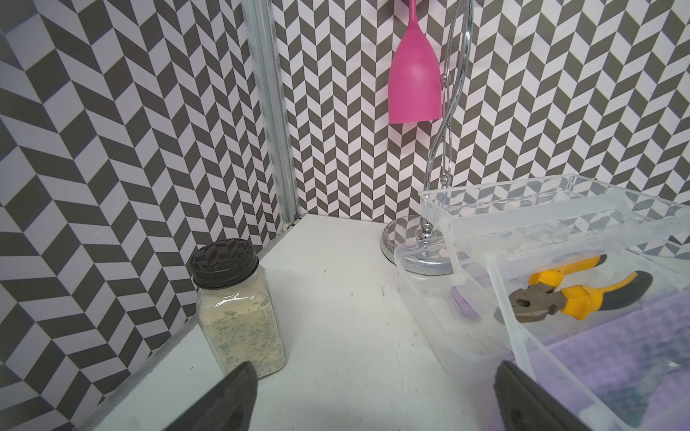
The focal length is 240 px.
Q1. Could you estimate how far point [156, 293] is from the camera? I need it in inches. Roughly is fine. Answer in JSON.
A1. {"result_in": 12}

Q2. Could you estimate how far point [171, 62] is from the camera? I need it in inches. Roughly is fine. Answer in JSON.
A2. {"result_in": 11}

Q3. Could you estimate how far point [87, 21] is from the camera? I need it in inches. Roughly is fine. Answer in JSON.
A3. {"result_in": 8}

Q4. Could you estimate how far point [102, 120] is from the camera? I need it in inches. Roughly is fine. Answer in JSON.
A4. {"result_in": 9}

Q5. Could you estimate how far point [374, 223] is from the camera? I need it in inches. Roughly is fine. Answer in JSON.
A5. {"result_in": 19}

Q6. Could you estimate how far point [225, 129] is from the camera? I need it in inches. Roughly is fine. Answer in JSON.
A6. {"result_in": 15}

